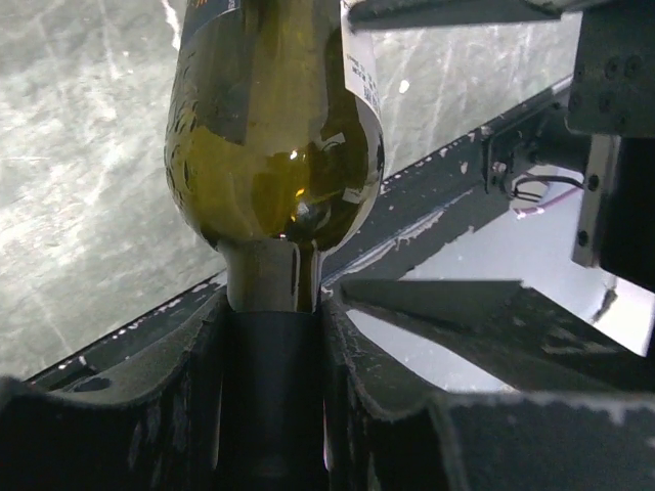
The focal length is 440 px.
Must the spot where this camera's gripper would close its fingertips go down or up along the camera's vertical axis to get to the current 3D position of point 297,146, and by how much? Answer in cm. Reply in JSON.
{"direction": "up", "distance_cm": 4.6}

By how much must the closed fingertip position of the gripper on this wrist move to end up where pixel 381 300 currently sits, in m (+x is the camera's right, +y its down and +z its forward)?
(0.035, 0.000, 0.005)

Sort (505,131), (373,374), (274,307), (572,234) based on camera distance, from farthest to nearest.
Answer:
(572,234) → (505,131) → (274,307) → (373,374)

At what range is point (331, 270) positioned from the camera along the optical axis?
1.310 ft

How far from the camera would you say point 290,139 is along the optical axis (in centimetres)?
12.2

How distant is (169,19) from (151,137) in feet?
0.22

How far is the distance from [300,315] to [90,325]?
0.23 m

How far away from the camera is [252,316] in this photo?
0.12 metres

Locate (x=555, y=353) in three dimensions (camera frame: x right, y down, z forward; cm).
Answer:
(6.2, 3.0, 12.5)

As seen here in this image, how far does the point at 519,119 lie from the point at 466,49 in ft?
0.40

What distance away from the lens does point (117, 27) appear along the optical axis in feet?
0.75

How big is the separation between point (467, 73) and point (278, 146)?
34.6 cm

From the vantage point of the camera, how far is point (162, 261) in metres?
0.30

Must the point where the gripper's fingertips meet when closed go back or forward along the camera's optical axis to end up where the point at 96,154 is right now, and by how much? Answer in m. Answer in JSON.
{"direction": "forward", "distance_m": 0.099}

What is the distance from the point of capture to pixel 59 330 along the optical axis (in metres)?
0.27

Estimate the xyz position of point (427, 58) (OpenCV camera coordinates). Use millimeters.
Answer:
(82, -155, 374)

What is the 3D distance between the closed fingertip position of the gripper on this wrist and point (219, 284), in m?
0.20

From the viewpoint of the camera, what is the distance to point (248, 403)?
11.1cm

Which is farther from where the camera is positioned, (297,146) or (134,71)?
(134,71)

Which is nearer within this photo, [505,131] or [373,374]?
[373,374]

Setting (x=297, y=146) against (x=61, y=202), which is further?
(x=61, y=202)

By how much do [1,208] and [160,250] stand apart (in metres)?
0.10

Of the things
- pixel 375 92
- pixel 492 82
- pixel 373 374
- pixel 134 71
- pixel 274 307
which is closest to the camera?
pixel 373 374

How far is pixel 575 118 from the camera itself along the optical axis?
15.7cm

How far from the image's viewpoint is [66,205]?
0.25 meters

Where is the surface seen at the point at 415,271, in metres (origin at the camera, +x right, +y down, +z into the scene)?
(0.092, 0.028, 0.478)
